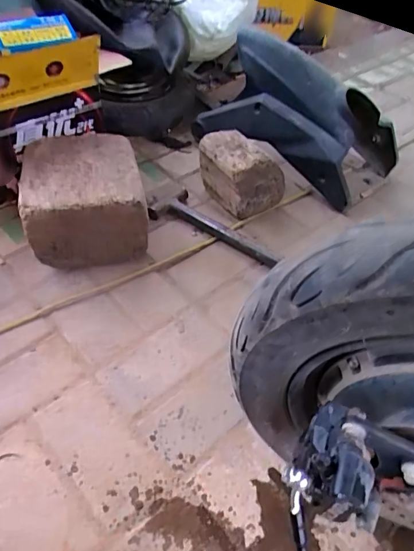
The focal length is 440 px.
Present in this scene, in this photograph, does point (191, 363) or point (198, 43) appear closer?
point (191, 363)

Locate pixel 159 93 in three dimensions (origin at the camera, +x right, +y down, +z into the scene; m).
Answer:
(-0.111, -0.422, 1.009)

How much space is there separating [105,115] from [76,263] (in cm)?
35.5

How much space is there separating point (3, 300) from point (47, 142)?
0.284 m

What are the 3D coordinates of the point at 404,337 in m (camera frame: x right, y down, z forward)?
(0.137, 0.043, 0.301)

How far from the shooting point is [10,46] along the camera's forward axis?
2.090ft

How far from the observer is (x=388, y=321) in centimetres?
28.6

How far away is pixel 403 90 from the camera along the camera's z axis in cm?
120.6

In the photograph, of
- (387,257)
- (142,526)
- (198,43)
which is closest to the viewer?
(387,257)

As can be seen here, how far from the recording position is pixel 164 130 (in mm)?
995

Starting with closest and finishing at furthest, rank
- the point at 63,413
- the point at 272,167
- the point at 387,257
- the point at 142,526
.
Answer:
1. the point at 387,257
2. the point at 142,526
3. the point at 63,413
4. the point at 272,167

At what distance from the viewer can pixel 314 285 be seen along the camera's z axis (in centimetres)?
30.8

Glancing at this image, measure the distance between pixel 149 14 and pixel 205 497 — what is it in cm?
94.0

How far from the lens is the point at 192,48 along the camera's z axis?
105.9cm

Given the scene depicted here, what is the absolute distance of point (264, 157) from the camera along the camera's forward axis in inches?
30.62

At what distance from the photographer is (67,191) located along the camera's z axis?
2.209 ft

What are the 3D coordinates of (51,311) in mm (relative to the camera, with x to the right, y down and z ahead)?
(-244, 56, 683)

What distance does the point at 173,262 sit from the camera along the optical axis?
775mm

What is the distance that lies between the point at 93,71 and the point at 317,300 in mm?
641

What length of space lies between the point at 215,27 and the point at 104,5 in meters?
0.236

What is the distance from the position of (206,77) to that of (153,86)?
0.905ft

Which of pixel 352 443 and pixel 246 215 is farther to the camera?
pixel 246 215

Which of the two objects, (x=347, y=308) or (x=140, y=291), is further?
(x=140, y=291)
